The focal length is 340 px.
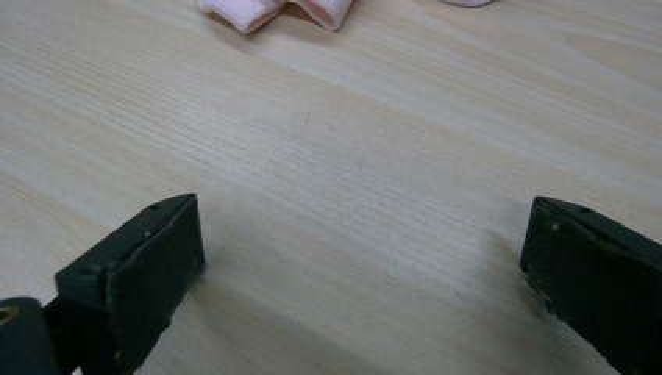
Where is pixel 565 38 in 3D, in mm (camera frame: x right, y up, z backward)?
(99, 63, -141)

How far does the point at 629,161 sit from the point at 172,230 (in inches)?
5.67

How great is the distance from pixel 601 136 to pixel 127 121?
0.171m

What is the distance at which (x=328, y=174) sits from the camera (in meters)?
0.113

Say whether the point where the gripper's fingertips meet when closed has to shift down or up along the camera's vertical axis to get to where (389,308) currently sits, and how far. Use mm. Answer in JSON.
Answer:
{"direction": "down", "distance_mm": 26}

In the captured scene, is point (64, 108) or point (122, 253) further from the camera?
point (64, 108)

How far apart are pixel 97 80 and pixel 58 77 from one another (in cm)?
1.6

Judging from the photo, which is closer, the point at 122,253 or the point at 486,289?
the point at 122,253

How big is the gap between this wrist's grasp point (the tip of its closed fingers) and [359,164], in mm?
16

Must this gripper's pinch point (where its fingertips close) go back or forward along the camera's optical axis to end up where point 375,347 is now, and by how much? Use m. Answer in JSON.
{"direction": "back", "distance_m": 0.022}

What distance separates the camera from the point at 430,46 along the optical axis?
0.139 m

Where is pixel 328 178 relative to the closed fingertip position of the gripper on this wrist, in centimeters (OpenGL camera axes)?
(-0.9, 1.1, 0.0)

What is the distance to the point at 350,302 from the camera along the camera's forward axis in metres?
0.096

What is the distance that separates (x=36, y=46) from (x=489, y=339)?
0.656 ft

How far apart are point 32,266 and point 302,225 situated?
0.082m

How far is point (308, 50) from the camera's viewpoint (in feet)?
0.453

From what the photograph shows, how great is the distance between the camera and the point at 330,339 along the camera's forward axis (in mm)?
92

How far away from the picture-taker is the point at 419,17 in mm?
146

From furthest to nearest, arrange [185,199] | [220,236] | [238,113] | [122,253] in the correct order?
[238,113]
[220,236]
[185,199]
[122,253]

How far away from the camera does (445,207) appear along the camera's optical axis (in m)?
0.108

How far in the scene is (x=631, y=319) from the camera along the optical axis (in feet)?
0.197

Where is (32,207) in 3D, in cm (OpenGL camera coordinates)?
(-9.7, -0.6, -10.9)

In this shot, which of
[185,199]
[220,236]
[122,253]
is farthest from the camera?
[220,236]

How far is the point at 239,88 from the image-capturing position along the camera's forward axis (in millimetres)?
130

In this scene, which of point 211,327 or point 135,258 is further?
point 211,327

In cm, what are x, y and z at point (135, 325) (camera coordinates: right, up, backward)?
(-3.5, -2.5, -6.1)

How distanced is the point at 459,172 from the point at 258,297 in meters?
0.075
